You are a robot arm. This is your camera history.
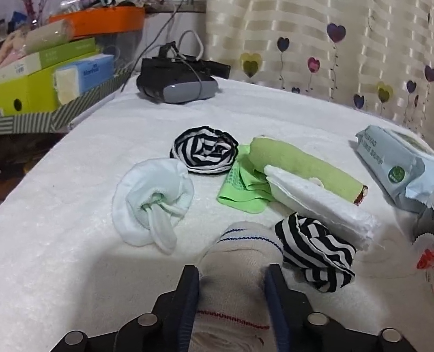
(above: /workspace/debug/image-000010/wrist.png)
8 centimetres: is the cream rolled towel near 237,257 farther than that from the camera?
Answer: yes
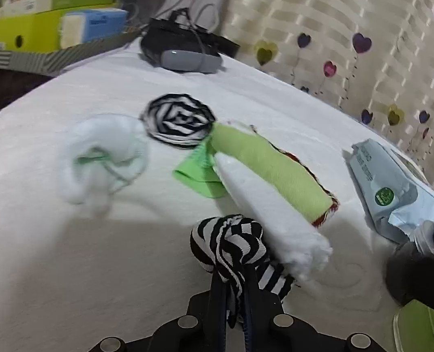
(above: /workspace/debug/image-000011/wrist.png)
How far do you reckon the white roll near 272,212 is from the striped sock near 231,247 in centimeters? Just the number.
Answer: 3.6
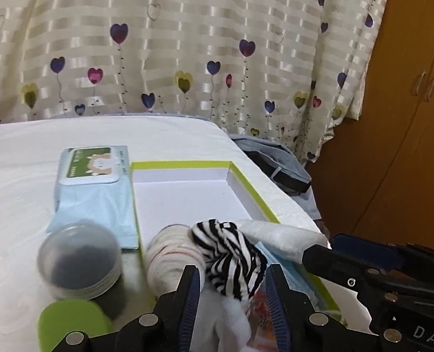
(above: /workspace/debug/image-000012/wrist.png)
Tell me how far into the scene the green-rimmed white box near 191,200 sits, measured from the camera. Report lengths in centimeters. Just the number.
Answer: 33.4
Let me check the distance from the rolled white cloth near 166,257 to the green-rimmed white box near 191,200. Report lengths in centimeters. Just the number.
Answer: 16.6
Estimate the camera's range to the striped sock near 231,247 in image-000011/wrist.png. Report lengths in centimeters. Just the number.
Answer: 12.0
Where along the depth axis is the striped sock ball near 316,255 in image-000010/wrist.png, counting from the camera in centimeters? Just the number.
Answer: 14.3
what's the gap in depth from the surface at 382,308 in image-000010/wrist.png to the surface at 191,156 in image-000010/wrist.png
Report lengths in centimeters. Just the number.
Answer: 11.6
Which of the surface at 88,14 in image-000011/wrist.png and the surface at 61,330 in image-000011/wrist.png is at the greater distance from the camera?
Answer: surface at 88,14 in image-000011/wrist.png
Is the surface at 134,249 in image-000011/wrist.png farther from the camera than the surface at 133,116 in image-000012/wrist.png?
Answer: no
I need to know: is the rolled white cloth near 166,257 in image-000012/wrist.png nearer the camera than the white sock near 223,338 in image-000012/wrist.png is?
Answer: no
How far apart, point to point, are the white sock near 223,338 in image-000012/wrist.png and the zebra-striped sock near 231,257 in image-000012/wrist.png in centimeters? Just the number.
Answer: 5.8
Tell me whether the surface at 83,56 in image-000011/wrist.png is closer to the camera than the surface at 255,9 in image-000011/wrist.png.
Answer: yes
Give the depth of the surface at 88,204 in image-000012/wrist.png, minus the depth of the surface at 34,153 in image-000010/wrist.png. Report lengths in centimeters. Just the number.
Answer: -52.7
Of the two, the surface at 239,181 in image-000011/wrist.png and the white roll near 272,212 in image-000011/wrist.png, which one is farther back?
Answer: surface at 239,181 in image-000011/wrist.png
